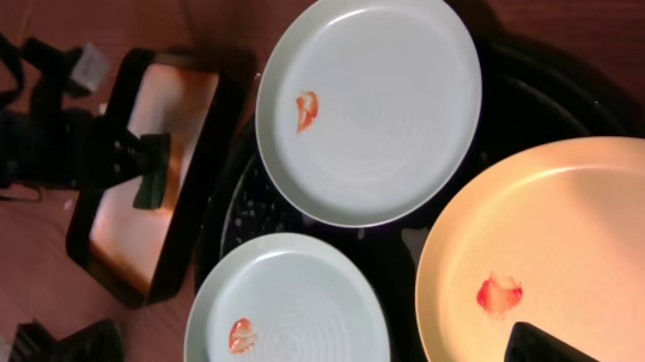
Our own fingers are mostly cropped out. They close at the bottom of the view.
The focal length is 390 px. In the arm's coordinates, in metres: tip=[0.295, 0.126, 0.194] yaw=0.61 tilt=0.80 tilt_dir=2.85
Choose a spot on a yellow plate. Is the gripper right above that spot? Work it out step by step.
Yellow plate: at (601, 263)
Going straight down, the gripper lands at: (468, 309)
Gap right in the image ≈ 0.073 m
Gap up in the image ≈ 0.028 m
Image right, in the arm's axes = (cos(yaw), sin(yaw)) = (cos(0.61), sin(0.61)) = (0.820, 0.573)
Image up, in the arm's axes = (-sin(yaw), cos(yaw)) = (-0.573, 0.820)
Move = gap right × image right + gap up × image up = 0.073 × (0.820, 0.573) + 0.028 × (-0.573, 0.820) = (0.044, 0.065) m
Target = tip + move = (0.295, 0.126) + (0.044, 0.065) = (0.339, 0.191) m
Length of the move = √(0.044² + 0.065²) = 0.078 m
Lined up (within 0.02 m)? 0.078 ≥ 0.02, so no
